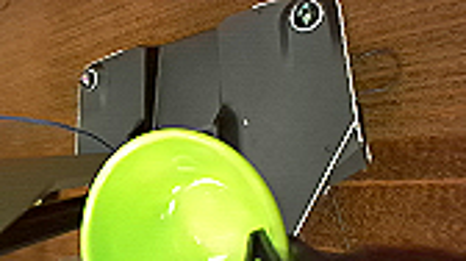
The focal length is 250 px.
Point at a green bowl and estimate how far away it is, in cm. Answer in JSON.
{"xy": [181, 198], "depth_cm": 16.3}
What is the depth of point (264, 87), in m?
0.449
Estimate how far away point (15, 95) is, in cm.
120.5
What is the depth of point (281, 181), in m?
0.411
